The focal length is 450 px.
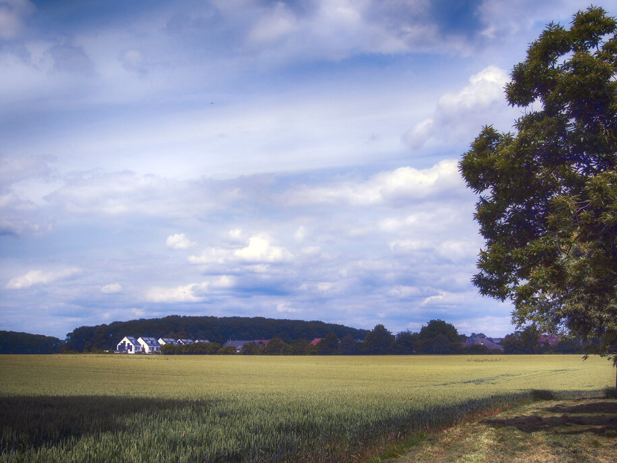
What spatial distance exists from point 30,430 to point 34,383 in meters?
23.5

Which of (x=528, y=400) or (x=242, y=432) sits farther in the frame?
(x=528, y=400)

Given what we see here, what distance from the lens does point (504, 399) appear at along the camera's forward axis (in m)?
23.2

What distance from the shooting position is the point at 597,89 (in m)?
13.6

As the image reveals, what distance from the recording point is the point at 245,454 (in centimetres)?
993

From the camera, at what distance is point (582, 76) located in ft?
44.0

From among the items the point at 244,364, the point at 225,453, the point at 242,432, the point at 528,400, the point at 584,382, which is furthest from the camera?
the point at 244,364

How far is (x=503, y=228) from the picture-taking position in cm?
1521

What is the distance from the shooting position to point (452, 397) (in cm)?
2364

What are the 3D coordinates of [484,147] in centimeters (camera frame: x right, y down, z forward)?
(648, -309, 1615)

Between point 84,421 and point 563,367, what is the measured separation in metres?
72.2

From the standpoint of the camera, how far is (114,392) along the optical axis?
2610 centimetres

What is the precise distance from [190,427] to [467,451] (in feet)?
24.9

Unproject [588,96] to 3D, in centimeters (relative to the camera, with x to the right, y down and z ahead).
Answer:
(883, -424, 1372)

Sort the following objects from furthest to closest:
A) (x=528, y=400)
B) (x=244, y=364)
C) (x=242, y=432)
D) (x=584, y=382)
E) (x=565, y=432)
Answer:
1. (x=244, y=364)
2. (x=584, y=382)
3. (x=528, y=400)
4. (x=565, y=432)
5. (x=242, y=432)

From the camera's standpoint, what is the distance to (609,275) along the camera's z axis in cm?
1342

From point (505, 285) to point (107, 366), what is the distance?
55.0m

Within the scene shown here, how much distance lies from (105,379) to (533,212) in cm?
3634

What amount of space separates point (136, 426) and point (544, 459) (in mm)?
10659

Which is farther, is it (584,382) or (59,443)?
(584,382)

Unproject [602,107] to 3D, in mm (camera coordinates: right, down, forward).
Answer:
(9417, -3971, 13945)

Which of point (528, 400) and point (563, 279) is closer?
point (563, 279)

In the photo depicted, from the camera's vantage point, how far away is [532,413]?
1887cm
